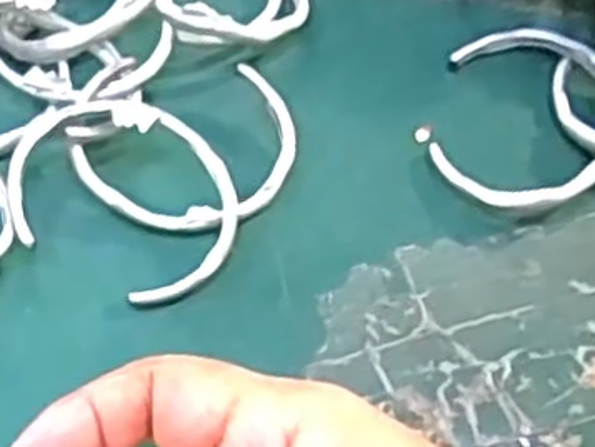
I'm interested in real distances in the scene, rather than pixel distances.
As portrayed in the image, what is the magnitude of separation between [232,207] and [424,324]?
0.208 ft

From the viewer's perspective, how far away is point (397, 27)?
353 mm

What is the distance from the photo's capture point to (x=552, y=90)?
34.3cm

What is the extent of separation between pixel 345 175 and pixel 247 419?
0.113 m

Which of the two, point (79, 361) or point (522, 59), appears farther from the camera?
point (522, 59)

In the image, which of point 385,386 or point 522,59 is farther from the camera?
point 522,59

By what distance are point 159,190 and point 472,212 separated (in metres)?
0.094

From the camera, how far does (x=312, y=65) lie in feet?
1.126

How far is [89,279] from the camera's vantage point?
0.299m

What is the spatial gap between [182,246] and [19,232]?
0.048 meters

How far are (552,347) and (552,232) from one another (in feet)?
0.120

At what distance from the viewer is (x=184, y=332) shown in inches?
11.61

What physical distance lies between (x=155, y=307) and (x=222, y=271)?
0.022 m

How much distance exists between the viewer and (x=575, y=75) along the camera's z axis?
13.59 inches

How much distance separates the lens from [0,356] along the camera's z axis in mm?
286

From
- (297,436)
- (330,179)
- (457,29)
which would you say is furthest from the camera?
(457,29)

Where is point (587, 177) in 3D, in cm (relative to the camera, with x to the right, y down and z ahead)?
(8.2, -1.3, 31.6)

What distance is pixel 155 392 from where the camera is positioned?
23.4cm

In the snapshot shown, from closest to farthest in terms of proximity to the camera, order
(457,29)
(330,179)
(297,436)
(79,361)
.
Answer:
(297,436) < (79,361) < (330,179) < (457,29)

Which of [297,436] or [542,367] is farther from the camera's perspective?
[542,367]

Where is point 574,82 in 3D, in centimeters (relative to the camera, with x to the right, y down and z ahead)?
(8.5, -4.4, 34.4)

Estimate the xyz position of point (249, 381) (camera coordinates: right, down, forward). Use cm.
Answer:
(-1.1, 3.5, 23.4)

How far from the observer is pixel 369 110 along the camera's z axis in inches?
13.28
